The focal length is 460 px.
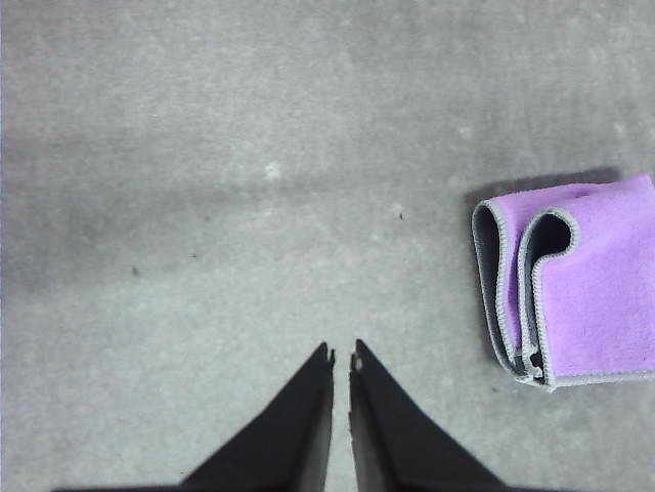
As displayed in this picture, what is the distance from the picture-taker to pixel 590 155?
0.328 m

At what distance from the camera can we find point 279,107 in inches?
10.20

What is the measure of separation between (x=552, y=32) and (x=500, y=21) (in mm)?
42

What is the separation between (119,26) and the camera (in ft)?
0.773

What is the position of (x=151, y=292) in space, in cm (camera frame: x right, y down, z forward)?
(-9.4, 2.4, 23.2)

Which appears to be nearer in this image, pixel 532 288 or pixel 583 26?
pixel 532 288

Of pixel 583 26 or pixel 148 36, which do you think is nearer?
pixel 148 36

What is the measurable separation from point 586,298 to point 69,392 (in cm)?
30.2

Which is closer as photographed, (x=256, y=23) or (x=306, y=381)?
(x=306, y=381)

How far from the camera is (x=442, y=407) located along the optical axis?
28.0 cm

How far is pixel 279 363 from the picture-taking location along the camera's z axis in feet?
0.822

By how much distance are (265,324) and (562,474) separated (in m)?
0.221

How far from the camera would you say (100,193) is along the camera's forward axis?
22.8 cm

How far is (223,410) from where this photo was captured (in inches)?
9.44

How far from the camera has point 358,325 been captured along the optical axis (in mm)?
266

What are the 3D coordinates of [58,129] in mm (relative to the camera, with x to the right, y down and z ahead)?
(-135, -55, 224)

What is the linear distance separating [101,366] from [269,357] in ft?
0.263

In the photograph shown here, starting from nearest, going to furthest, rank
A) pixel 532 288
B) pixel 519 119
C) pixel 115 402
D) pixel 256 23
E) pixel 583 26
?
pixel 115 402 → pixel 256 23 → pixel 532 288 → pixel 519 119 → pixel 583 26

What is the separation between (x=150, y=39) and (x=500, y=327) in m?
0.251

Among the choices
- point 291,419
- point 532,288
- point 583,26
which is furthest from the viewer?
point 583,26

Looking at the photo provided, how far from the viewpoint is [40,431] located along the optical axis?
0.213 metres

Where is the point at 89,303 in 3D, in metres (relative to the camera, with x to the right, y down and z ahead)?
(-0.120, 0.028, 0.223)
